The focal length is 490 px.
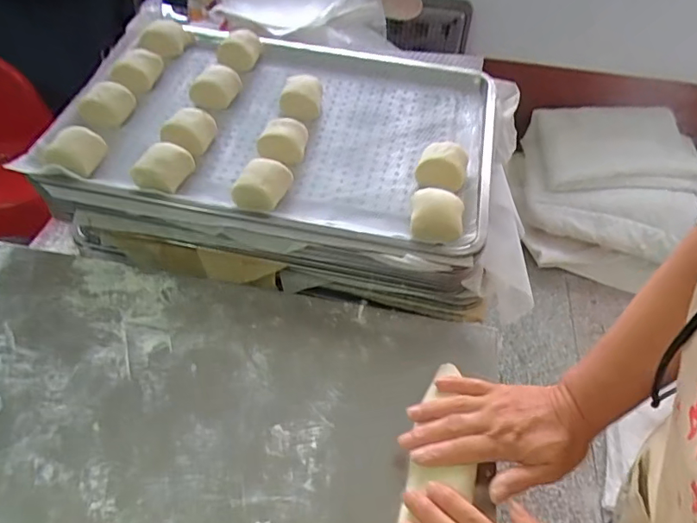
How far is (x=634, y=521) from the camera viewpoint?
0.38 meters

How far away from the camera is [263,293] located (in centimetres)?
60.3

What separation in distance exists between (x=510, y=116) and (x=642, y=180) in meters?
1.02

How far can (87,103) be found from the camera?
69.4cm

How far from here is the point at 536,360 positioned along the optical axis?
1390 mm

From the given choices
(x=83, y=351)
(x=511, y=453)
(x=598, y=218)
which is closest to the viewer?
(x=511, y=453)

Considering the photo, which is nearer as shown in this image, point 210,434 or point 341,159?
point 210,434

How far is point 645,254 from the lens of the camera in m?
1.49

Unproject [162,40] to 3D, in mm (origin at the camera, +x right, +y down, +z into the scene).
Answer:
(-301, -358, 807)

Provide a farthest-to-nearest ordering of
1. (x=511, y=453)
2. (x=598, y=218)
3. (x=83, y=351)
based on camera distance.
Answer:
1. (x=598, y=218)
2. (x=83, y=351)
3. (x=511, y=453)

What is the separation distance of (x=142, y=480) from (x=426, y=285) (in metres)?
0.37

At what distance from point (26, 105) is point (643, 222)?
76.70 inches

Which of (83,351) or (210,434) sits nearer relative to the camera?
(210,434)

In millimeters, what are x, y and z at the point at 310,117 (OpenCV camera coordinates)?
(-56, -215, 737)

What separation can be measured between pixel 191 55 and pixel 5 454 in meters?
0.62

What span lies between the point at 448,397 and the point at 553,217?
120.5 cm

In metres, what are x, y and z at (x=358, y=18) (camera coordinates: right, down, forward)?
(0.031, -0.733, 1.489)

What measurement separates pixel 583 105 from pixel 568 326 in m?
0.80

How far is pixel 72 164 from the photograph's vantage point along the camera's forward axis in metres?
0.62

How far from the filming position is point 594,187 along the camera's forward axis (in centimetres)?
154.0

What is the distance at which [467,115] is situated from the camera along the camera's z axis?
731mm

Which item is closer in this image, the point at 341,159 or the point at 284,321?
the point at 284,321

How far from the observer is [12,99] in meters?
1.53
